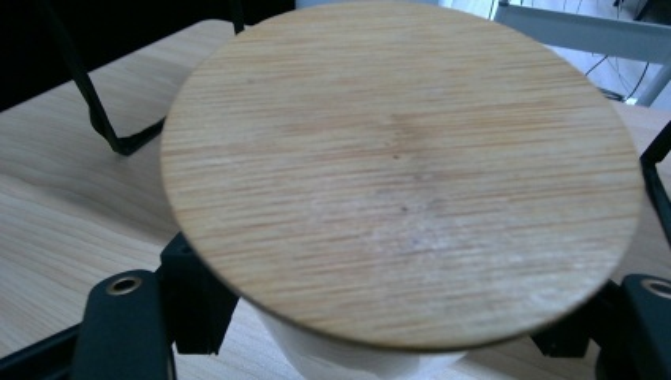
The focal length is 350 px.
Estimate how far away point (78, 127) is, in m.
0.34
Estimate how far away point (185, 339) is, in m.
0.09
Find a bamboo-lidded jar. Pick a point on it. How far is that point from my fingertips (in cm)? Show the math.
Where the fingertips would meet: pixel (362, 210), depth ≈ 11.2 cm
Bamboo-lidded jar: pixel (399, 168), depth ≈ 6.8 cm
Ahead = object depth - fingertip depth = 6.8 - 11.2 = -4.4 cm
Right of the fingertips ≈ 0.4 cm
Down from the fingertips ≈ -1.1 cm
Straight-line distance = sqrt(ahead^2 + right^2 + down^2) = sqrt((-4.4)^2 + 0.4^2 + (-1.1)^2) = 4.6 cm
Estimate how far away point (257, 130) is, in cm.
7.3
